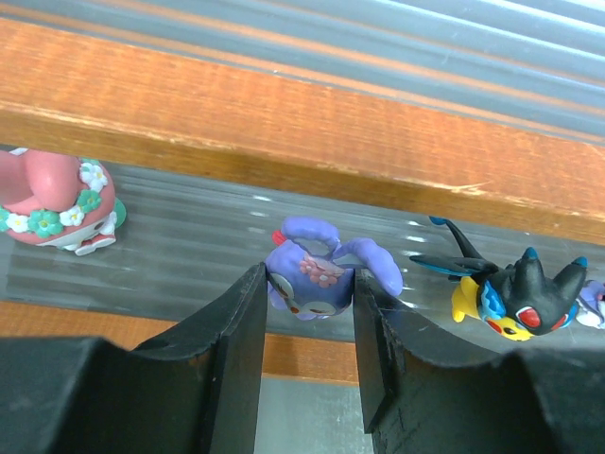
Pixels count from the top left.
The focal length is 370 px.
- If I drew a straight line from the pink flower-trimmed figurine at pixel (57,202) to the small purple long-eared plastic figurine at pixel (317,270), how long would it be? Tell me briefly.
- About 0.098 meters apart.
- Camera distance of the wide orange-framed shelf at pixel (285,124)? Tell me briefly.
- About 0.061 meters from the camera.
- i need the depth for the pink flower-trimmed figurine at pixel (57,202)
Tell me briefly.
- About 0.133 meters.
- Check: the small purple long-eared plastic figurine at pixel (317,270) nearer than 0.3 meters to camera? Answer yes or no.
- yes
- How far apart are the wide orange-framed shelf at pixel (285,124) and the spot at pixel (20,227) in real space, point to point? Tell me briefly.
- I'd say 0.128 meters.
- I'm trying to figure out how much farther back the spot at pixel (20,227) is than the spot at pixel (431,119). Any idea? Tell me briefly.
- Close to 0.066 meters.
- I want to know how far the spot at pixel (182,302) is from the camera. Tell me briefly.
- I'd say 0.190 meters.
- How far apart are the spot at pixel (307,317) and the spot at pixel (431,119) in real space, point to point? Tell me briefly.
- 0.095 meters or so.
